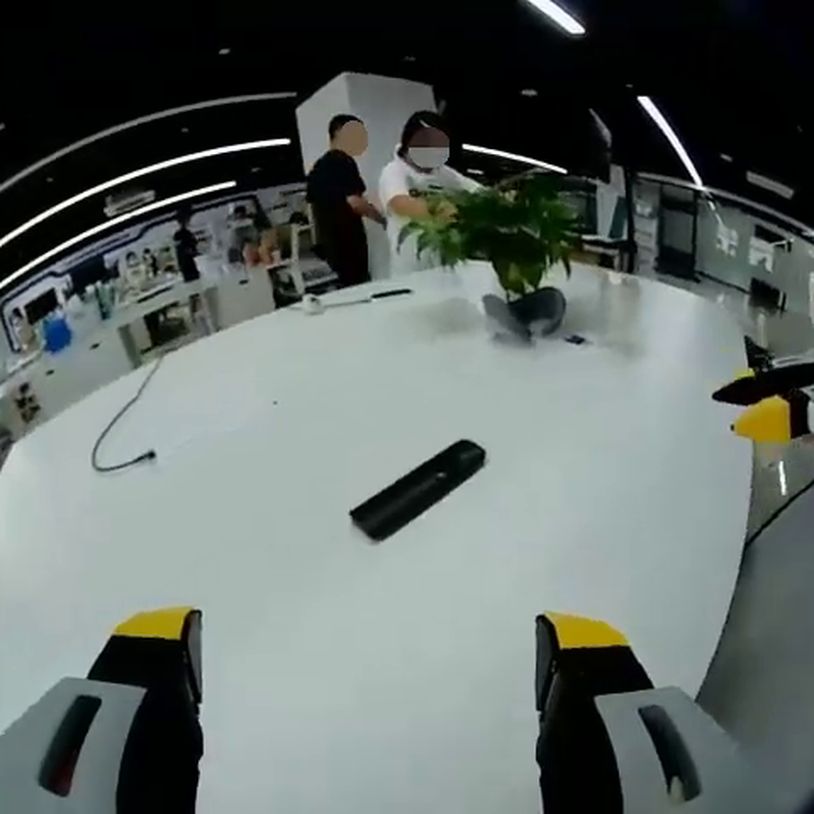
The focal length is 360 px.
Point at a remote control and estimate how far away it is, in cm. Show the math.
Pixel: (418, 487)
Edges: (409, 473), (432, 507)
Apparent span = sqrt((432 - 409)**2 + (507 - 473)**2) = 41 px
Actual span ~ 4.0 cm
Depth = focal length * actual span / apparent span = 360 * 4.0 / 41 = 35.1 cm
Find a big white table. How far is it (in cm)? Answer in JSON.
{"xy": [321, 611], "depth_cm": 24.9}
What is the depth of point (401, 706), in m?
0.181
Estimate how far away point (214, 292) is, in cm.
224.6
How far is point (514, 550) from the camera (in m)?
0.267
